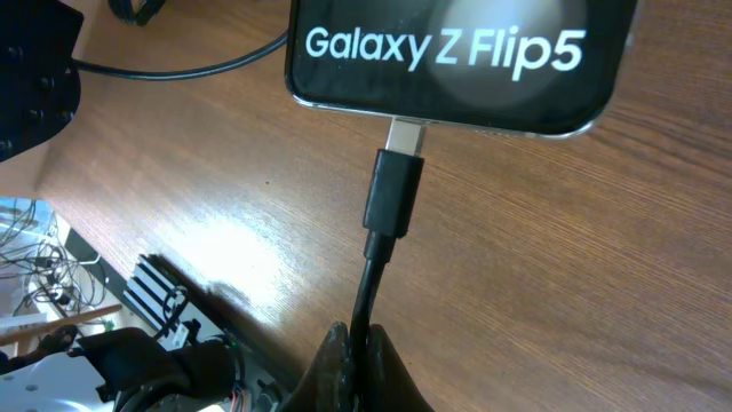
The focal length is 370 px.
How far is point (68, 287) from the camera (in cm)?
200.1
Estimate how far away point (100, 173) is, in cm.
59.2
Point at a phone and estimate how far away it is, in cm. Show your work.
Position in the image: (499, 64)
Opposite edges: (286, 69), (618, 69)
Apparent size = 618 - 286 = 332 px
True size: about 6.7 cm
Distance from the camera = focal length * true size / apparent size = 370 * 6.7 / 332 = 7.5 cm
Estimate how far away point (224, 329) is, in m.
0.416
